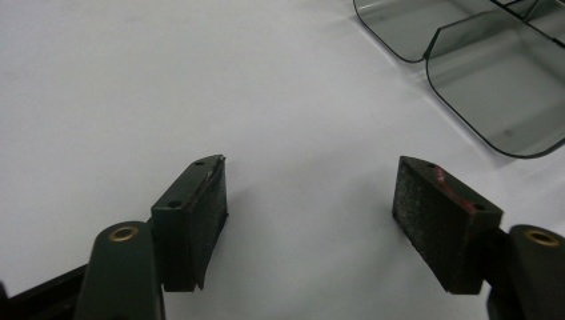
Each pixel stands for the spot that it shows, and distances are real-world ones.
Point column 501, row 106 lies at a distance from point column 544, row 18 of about 7.7 cm.
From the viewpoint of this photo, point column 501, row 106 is 13.0 cm away.
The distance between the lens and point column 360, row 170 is 11.6 cm.
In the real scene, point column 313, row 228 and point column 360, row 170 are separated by 3.1 cm, point to point.
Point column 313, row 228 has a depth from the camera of 10.5 cm.
